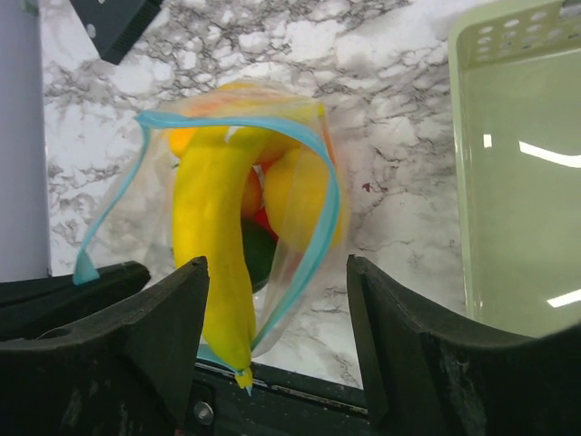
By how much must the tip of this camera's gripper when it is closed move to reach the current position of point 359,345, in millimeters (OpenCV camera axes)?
(30, 26, -21)

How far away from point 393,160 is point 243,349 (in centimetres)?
22.4

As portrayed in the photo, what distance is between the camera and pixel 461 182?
0.24 metres

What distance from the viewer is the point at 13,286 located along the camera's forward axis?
181 millimetres

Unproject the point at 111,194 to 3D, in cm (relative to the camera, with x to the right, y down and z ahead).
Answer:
(-25.5, -3.6, 49.6)

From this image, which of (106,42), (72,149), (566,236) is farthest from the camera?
(72,149)

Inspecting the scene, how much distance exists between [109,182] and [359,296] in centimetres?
48.0

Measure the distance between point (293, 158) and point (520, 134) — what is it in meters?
0.19

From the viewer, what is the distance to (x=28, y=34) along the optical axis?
0.58 m

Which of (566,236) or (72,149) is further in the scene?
(72,149)

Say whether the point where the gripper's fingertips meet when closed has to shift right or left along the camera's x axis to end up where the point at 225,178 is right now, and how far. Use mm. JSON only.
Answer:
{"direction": "left", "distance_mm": 30}

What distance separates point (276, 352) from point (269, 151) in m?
0.26

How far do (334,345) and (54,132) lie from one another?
1.718 ft

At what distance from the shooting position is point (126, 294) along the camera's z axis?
0.21 m

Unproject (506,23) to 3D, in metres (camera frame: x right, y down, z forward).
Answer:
(0.141, -0.131, 0.233)

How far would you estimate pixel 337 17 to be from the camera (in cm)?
34.9

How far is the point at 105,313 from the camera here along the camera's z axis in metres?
0.09

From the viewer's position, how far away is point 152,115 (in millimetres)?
155

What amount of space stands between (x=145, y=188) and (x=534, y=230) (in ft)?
1.44

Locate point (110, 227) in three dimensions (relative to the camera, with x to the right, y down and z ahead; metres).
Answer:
(-0.264, 0.010, 0.510)

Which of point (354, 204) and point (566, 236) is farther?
point (354, 204)

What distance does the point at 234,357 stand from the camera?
0.20 m

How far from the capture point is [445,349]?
0.06 m

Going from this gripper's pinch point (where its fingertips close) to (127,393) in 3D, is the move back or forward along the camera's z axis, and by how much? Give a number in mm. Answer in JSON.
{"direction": "back", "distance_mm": 73}

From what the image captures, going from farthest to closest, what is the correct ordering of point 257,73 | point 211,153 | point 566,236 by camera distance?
1. point 257,73
2. point 566,236
3. point 211,153

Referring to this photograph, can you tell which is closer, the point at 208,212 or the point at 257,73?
the point at 208,212

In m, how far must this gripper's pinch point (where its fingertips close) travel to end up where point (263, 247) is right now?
0.12
